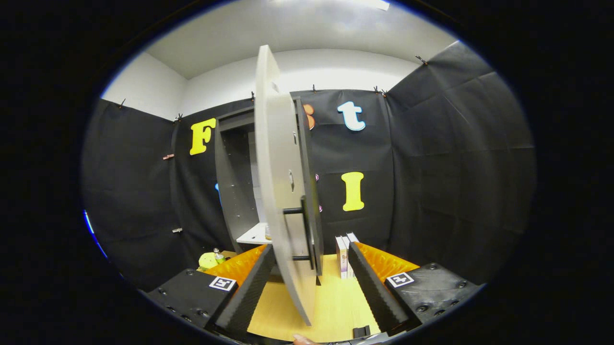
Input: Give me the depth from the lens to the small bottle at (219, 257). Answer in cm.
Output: 64.8 cm
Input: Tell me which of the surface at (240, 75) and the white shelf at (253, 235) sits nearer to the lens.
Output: the white shelf at (253, 235)
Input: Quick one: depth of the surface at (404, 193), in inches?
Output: 34.0 in
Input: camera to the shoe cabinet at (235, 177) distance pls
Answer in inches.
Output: 26.2 in
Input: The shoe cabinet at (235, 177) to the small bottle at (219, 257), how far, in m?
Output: 0.518 m
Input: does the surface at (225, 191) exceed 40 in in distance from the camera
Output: no
